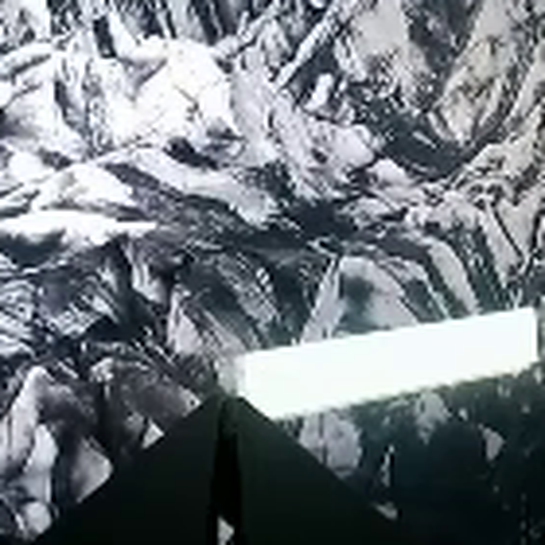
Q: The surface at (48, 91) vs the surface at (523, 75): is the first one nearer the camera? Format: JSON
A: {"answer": true}
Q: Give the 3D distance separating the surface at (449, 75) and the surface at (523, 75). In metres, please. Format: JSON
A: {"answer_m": 0.067}
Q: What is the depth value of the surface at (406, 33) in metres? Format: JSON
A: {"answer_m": 0.570}
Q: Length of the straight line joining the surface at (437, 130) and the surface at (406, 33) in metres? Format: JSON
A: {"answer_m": 0.062}
